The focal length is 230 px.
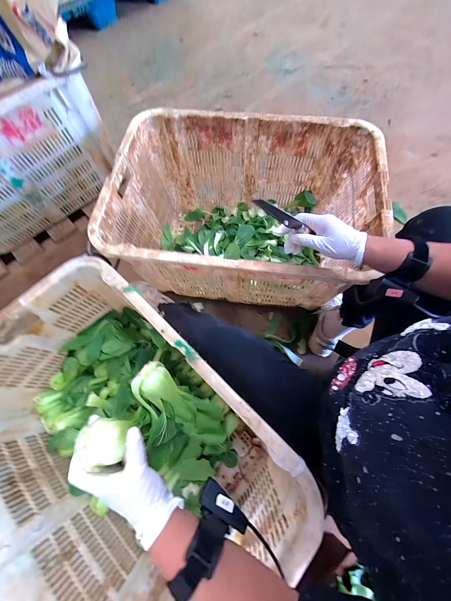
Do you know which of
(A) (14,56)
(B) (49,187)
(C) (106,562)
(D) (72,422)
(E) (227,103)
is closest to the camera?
(A) (14,56)

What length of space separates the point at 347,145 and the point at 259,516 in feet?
3.09

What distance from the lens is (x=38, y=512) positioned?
18.71 inches

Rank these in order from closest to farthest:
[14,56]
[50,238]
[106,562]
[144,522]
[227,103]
[144,522], [14,56], [106,562], [50,238], [227,103]

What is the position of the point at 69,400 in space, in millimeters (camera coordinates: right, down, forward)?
(-448, 289, 656)

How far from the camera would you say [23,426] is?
594mm

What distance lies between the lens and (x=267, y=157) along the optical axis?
71.0 centimetres

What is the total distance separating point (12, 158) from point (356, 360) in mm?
897

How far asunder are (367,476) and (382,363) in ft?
0.38

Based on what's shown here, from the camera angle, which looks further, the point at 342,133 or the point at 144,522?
the point at 342,133

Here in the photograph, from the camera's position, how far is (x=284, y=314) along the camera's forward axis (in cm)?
79.5

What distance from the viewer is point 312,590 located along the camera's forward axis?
0.22 m

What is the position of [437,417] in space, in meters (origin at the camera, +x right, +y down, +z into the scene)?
(0.180, 0.099, 0.194)

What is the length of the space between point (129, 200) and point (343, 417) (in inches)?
27.12

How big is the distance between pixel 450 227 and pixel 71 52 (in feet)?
2.97

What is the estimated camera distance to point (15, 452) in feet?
1.74

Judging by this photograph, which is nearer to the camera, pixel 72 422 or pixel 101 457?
pixel 101 457

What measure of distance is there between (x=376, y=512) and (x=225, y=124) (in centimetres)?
81.2

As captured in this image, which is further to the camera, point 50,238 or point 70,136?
point 50,238

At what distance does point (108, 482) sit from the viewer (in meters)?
0.28

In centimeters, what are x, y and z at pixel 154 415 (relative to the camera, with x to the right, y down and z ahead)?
(-10.8, 17.6, 34.9)

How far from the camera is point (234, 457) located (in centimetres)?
64.9

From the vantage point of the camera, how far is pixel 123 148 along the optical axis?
0.61 m
